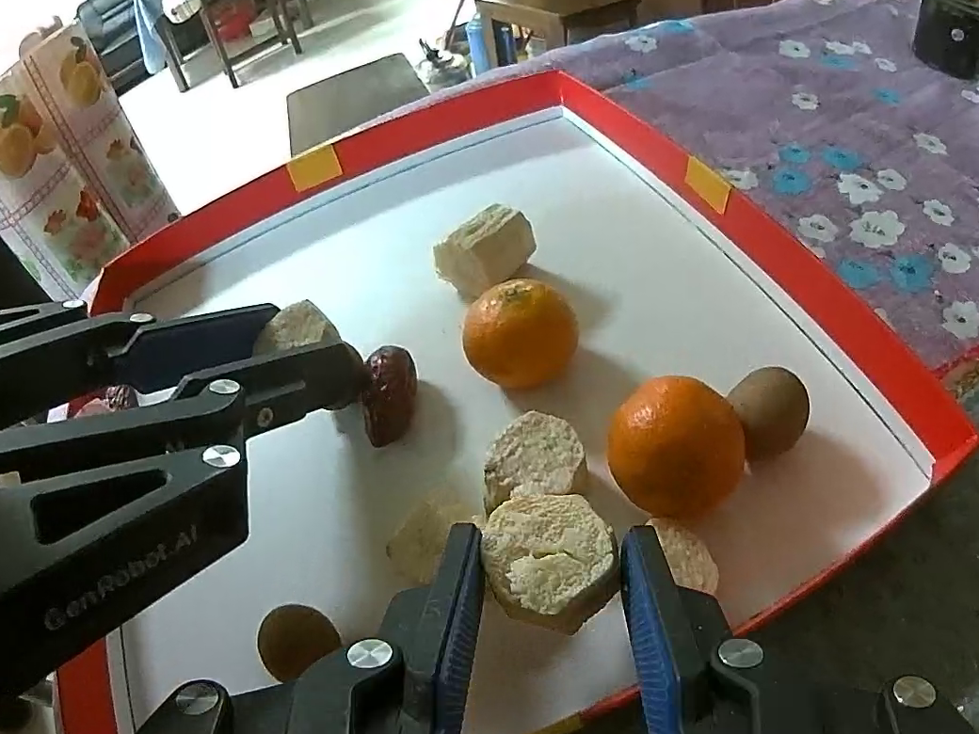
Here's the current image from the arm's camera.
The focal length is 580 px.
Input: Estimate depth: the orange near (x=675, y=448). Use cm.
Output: 12.9 cm
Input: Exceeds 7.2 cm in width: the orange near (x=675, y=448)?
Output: no
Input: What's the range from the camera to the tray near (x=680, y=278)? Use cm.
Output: 20.1 cm
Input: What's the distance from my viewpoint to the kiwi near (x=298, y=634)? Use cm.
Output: 12.3 cm
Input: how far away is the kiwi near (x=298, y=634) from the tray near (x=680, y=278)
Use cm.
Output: 16.6 cm
